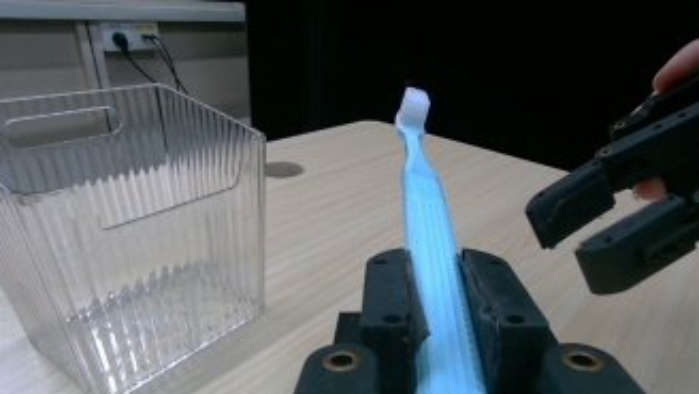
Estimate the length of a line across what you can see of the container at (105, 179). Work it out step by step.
Actual size: about 15.2 cm
Opposite edges: (97, 92), (129, 391)
Apparent size = sqrt((129 - 97)^2 + (391 - 92)^2) = 301 px
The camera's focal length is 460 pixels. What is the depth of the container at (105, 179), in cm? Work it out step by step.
Distance = focal length * actual size / apparent size = 460 * 15.2 / 301 = 23.2 cm
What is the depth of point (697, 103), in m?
0.200
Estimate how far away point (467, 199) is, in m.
0.452
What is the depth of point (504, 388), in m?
0.079
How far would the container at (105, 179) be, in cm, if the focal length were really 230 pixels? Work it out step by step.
Distance = focal length * actual size / apparent size = 230 * 15.2 / 301 = 11.6 cm
